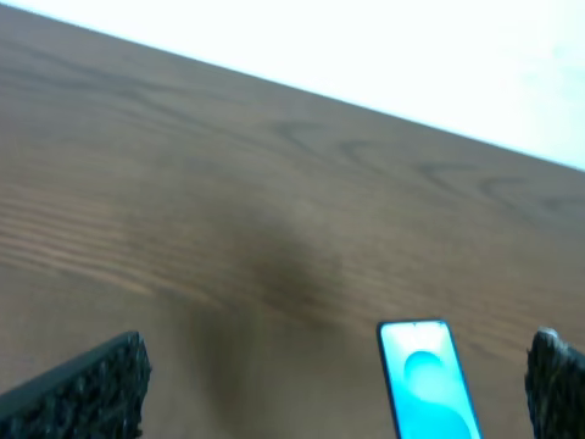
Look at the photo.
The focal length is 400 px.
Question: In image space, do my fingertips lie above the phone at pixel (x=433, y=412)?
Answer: Yes.

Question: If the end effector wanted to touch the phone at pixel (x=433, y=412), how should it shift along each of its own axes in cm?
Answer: 7.4 centimetres right / 22.1 centimetres down / 15.7 centimetres forward.

